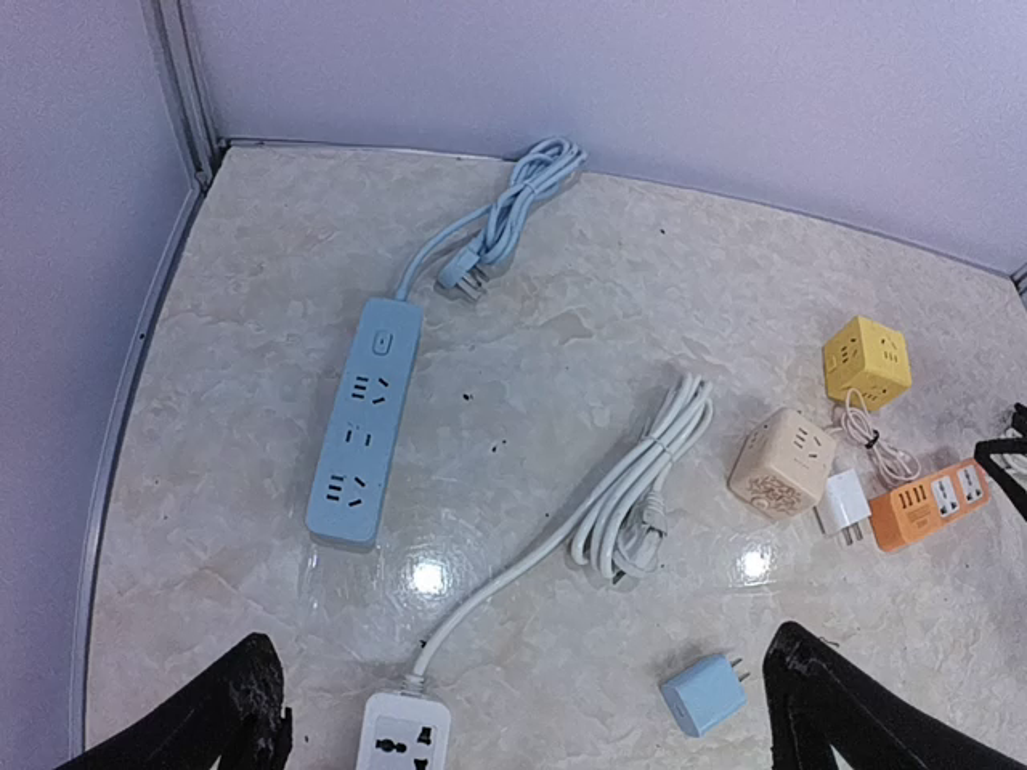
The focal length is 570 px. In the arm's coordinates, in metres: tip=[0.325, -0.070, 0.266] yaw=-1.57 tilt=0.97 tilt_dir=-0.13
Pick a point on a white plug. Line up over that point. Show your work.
White plug: at (405, 733)
Where the gripper would land: (445, 668)
Error right in the picture ≈ -0.024 m
Error up in the picture ≈ -0.039 m
Picture right, in the arm's axes = (cos(yaw), sin(yaw)) = (cos(-1.57), sin(-1.57)) = (0.001, -1.000)
Picture up, in the arm's axes = (-sin(yaw), cos(yaw)) = (1.000, 0.001)
Move = error right × picture right + error up × picture up = -0.024 × (0.001, -1.000) + (-0.039) × (1.000, 0.001) = (-0.039, 0.024) m
Target = tip + move = (0.325, -0.070) + (-0.039, 0.024) = (0.286, -0.046) m
Distance to move = √((-0.039)² + 0.024²) = 0.046 m
Already lined up (within 0.02 m)? 0.046 ≥ 0.02, so no
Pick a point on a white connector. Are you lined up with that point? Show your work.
White connector: at (843, 506)
Where the gripper would land: (445, 668)
Error right in the picture ≈ 0.302 m
Error up in the picture ≈ 0.098 m
Picture right, in the arm's axes = (cos(yaw), sin(yaw)) = (cos(-1.57), sin(-1.57)) = (0.001, -1.000)
Picture up, in the arm's axes = (-sin(yaw), cos(yaw)) = (1.000, 0.001)
Move = error right × picture right + error up × picture up = 0.302 × (0.001, -1.000) + 0.098 × (1.000, 0.001) = (0.098, -0.302) m
Target = tip + move = (0.325, -0.070) + (0.098, -0.302) = (0.423, -0.372) m
Distance to move = √(0.098² + (-0.302)²) = 0.318 m
Lined up (within 0.02 m)? 0.318 ≥ 0.02, so no
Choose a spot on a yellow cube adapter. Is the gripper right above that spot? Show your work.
Yellow cube adapter: at (864, 356)
Where the gripper would land: (445, 668)
Error right in the picture ≈ 0.337 m
Error up in the picture ≈ 0.216 m
Picture right, in the arm's axes = (cos(yaw), sin(yaw)) = (cos(-1.57), sin(-1.57)) = (0.001, -1.000)
Picture up, in the arm's axes = (-sin(yaw), cos(yaw)) = (1.000, 0.001)
Move = error right × picture right + error up × picture up = 0.337 × (0.001, -1.000) + 0.216 × (1.000, 0.001) = (0.216, -0.337) m
Target = tip + move = (0.325, -0.070) + (0.216, -0.337) = (0.541, -0.407) m
Distance to move = √(0.216² + (-0.337)²) = 0.400 m
Lined up (within 0.02 m)? 0.400 ≥ 0.02, so no
